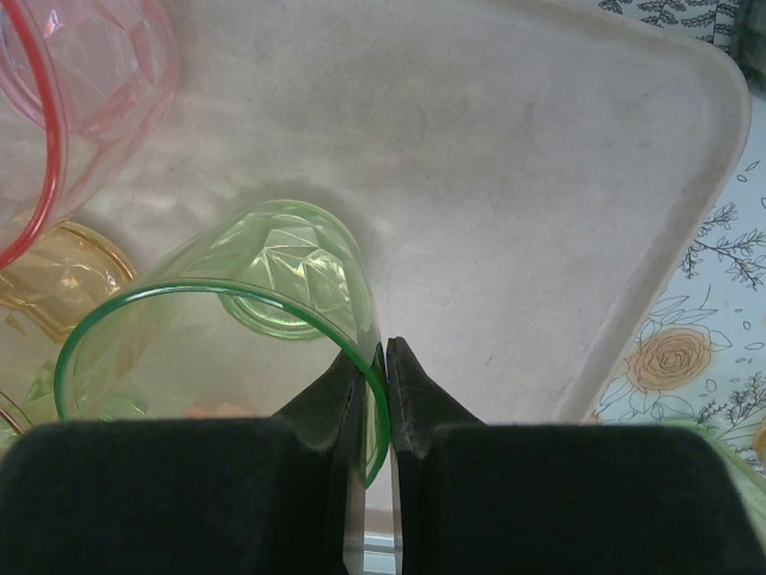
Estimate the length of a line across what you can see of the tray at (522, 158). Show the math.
Physical size ≈ 20.7 cm
Opposite edges: (182, 53), (675, 266)
Apparent size = √((675 − 182)² + (266 − 53)²) = 537 px
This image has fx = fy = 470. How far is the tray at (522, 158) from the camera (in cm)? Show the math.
Distance from the camera = focal length × physical size ÷ apparent size = 470 × 20.7 ÷ 537 = 18.1 cm
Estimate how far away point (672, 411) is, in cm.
24.6
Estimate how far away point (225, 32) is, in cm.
15.5
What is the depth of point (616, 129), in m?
0.172
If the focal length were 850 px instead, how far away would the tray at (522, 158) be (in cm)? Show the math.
Distance from the camera = focal length × physical size ÷ apparent size = 850 × 20.7 ÷ 537 = 32.8 cm
